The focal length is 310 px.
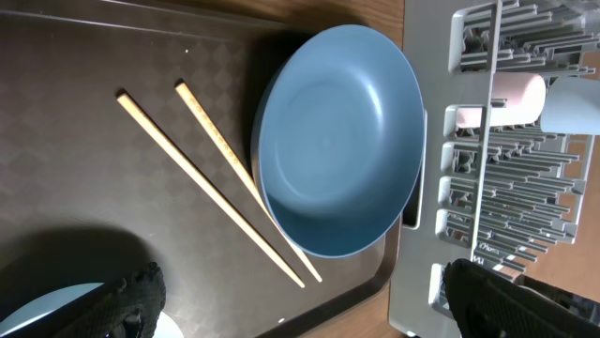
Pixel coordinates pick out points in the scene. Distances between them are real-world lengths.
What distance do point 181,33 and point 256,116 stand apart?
77 millimetres

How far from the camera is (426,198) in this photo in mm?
364

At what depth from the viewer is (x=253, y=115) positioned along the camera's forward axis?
0.837ft

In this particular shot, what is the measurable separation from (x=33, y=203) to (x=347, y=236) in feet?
0.797

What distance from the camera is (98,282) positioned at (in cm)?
20.6

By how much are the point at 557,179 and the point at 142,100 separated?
76.2cm

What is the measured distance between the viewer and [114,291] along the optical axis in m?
0.076

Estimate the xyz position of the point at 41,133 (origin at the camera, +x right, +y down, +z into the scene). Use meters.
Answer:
(-0.153, -0.021, 0.176)

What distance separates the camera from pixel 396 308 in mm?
424

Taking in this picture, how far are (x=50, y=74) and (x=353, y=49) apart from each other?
0.222 m

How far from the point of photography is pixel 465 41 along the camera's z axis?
32.1 cm

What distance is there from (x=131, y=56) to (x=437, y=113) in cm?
29.9

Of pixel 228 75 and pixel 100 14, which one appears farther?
pixel 228 75

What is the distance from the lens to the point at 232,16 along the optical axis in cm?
22.5

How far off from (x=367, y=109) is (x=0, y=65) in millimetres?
283

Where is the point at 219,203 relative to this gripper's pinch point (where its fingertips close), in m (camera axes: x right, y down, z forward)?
(-0.067, -0.006, 0.154)

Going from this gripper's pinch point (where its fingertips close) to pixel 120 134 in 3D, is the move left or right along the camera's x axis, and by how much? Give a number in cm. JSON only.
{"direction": "left", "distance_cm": 11.9}

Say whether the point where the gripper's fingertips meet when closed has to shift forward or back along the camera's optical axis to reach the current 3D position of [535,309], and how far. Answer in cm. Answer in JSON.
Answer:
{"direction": "back", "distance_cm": 3.2}

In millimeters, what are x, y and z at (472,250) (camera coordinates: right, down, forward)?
(186, 89, 332)

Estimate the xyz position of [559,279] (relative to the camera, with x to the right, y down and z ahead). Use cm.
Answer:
(64.2, 27.5, 75.4)

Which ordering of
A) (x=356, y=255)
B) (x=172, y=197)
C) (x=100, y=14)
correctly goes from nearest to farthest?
1. (x=100, y=14)
2. (x=172, y=197)
3. (x=356, y=255)

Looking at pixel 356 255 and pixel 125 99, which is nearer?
pixel 125 99

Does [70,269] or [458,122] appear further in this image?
[458,122]

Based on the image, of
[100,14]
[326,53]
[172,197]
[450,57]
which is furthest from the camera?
[450,57]

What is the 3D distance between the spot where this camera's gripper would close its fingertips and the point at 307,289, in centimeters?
25.1

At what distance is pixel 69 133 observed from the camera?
184mm

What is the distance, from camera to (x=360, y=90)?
1.027ft
